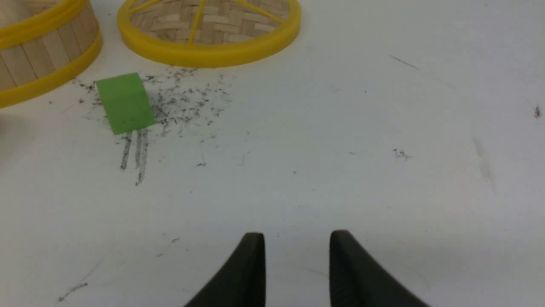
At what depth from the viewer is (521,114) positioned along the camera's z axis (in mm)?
356

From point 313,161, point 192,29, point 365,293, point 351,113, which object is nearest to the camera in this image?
point 365,293

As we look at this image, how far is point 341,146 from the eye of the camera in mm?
320

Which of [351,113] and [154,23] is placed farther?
[154,23]

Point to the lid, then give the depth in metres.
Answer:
(208, 25), 0.418 metres

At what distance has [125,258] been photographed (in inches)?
9.48

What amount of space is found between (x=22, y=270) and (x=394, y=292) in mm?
238

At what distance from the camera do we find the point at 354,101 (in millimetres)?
367

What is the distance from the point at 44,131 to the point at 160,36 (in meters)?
0.155

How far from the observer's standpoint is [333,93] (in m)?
0.375

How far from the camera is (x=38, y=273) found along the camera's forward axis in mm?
232

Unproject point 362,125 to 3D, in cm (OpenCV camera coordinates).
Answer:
(7.2, -3.0, 34.0)

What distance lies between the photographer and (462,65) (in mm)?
419

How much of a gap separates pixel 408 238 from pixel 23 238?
250 mm

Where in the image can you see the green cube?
[124, 102]

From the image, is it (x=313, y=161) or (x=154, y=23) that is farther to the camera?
(x=154, y=23)

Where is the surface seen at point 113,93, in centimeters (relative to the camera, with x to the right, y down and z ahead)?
(-13.4, -5.4, 31.1)

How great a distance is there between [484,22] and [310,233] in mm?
407

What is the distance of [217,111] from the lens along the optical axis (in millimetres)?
351
